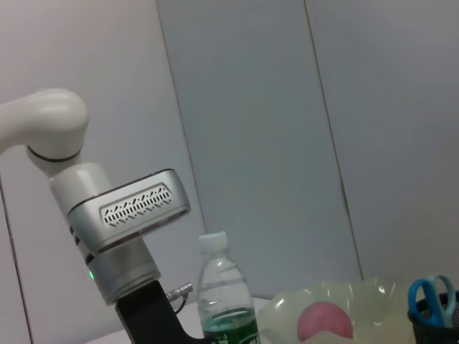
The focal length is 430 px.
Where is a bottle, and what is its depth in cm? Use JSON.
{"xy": [226, 302], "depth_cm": 46.2}
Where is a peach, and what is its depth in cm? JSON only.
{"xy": [324, 319], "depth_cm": 52.4}
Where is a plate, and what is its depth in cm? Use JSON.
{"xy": [362, 297], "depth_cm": 62.2}
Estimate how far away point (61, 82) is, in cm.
86.1
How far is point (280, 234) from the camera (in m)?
0.788
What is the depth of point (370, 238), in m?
0.636
